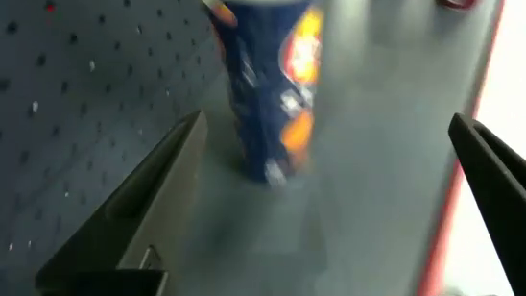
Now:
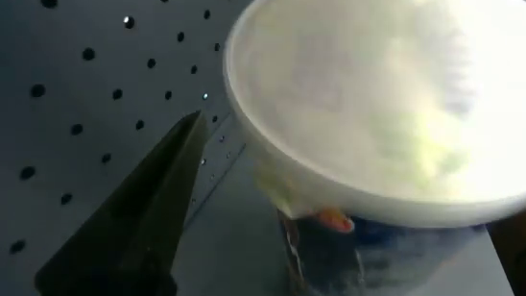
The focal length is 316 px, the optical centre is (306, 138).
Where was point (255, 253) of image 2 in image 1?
[219, 142]
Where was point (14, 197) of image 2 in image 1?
[61, 58]
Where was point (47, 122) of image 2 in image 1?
[82, 13]
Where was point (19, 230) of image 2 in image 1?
[62, 82]
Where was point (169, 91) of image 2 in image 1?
[160, 13]
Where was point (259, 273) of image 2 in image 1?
[221, 154]
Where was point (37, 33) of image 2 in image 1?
out of view
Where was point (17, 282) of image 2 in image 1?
[59, 118]
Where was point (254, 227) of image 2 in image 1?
[220, 126]
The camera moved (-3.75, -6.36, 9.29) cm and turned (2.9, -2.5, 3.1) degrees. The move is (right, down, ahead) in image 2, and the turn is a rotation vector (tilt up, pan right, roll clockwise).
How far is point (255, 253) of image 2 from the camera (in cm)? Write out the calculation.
Same point in image 1: (219, 142)
Lens distortion: small
Without the rotation = (219, 142) rotated by (-2.9, 2.5, -3.1) degrees = (234, 162)
Disparity in y = 162 - 253 = -91 px
Pixels from centre = 162 - 138 = 24 px
Depth = (focal length × move down - pixels from centre × move ahead) / disparity = (316 × (-6.36) - 24 × 9.29) / (-91) = (-2009.76 - 222.96) / (-91) = -2232.72 / (-91) = 24.5 cm
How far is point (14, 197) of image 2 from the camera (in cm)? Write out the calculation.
Same point in image 1: (61, 58)
Lens distortion: small
Without the rotation = (61, 58) rotated by (-2.9, 2.5, -3.1) degrees = (81, 89)
Disparity in y = 89 - 197 = -108 px
Pixels from centre = 89 - 138 = -49 px
Depth = (focal length × move down - pixels from centre × move ahead) / disparity = (316 × (-6.36) - (-49) × 9.29) / (-108) = (-2009.76 - (-455.21)) / (-108) = -1554.55 / (-108) = 14.4 cm
